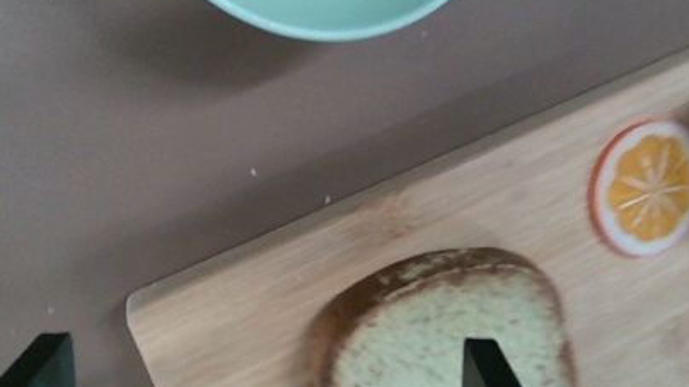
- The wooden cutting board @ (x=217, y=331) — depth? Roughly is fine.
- 9 inches
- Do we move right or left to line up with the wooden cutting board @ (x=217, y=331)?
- left
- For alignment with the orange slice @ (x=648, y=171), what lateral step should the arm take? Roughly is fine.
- 6 inches right
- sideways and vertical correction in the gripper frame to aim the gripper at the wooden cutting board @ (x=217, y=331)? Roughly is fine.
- 1 inch left and 1 inch down
